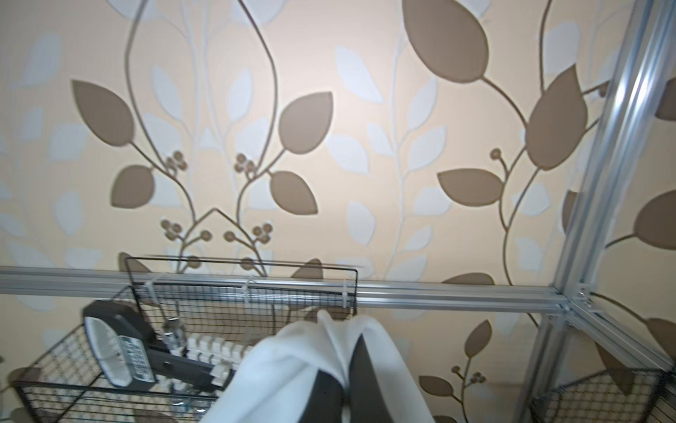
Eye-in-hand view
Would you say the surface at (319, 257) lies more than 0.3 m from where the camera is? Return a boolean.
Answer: true
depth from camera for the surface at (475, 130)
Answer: approx. 0.357 m
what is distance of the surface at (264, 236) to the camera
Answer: approx. 0.412 m
